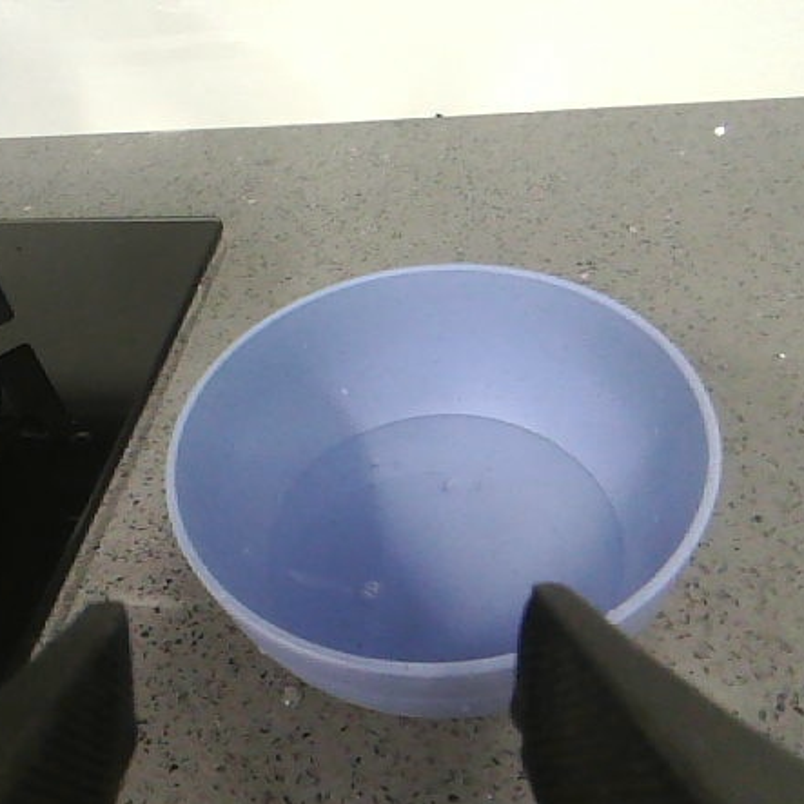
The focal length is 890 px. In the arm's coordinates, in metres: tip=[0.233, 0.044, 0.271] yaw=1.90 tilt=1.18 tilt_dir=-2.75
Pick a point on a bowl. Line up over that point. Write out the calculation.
Bowl: at (443, 481)
Where the gripper would land: below the image
Offset right in the image ~ 0.021 m
Offset up in the image ~ 0.144 m
Image right, in the arm's axes = (cos(yaw), sin(yaw)) = (cos(1.90), sin(1.90)) = (-0.323, 0.946)
Image up, in the arm's axes = (-sin(yaw), cos(yaw)) = (-0.946, -0.323)
Move = offset right * image right + offset up * image up = 0.021 * (-0.323, 0.946) + 0.144 * (-0.946, -0.323) = (-0.143, -0.027) m
Target = tip + move = (0.233, 0.044) + (-0.143, -0.027) = (0.090, 0.017) m
Length of the move = sqrt((-0.143)**2 + (-0.027)**2) = 0.146 m
Lined up before moving (within 0.02 m)? 0.146 >= 0.02, so no
